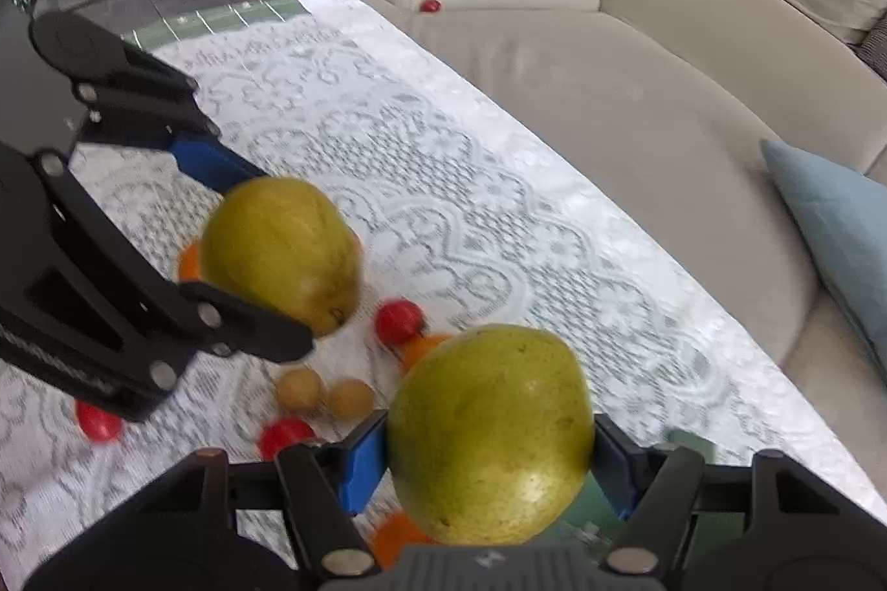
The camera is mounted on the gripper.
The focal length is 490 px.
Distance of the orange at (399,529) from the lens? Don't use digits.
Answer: twenty-one centimetres
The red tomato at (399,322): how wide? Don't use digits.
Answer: three centimetres
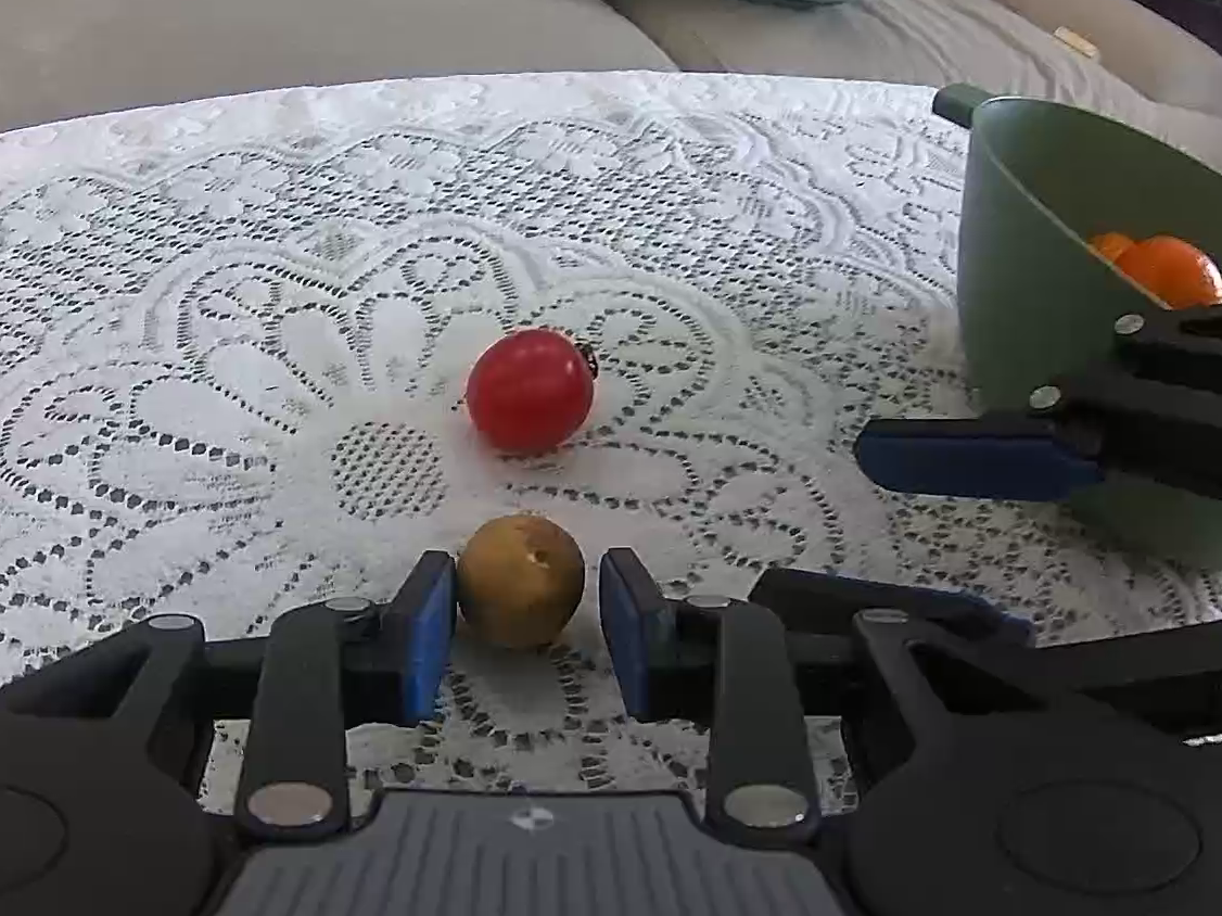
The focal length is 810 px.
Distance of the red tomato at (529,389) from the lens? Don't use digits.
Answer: twenty centimetres
